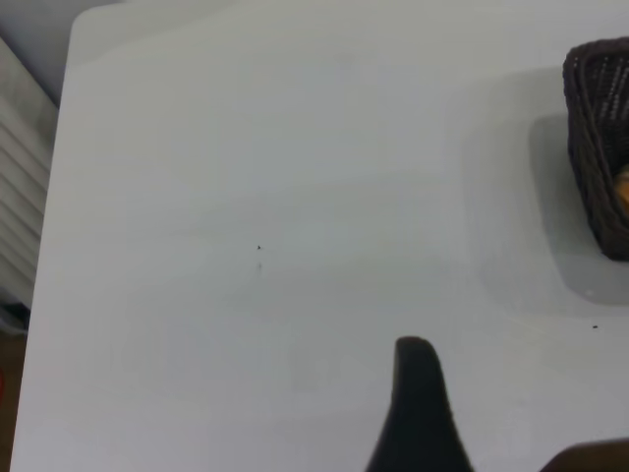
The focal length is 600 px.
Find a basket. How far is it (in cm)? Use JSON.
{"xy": [600, 148], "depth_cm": 45.9}
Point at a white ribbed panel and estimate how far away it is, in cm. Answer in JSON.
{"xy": [20, 188], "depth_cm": 107.8}
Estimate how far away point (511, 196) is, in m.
0.558
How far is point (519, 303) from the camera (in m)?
0.510
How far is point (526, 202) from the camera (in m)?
0.554
